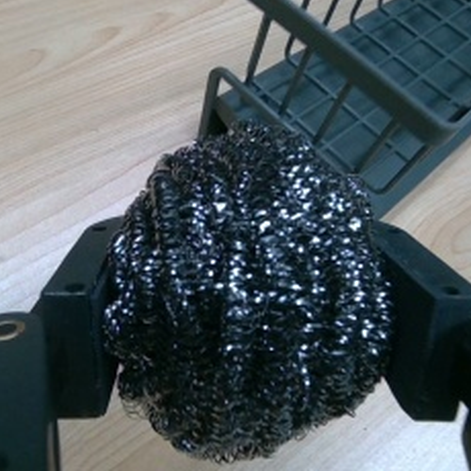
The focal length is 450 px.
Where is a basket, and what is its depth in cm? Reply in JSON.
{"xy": [408, 56], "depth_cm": 27.4}
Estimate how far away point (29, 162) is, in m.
0.223
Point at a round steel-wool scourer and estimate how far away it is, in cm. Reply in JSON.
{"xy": [248, 312], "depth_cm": 7.1}
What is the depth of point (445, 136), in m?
0.133
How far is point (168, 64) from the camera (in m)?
0.272
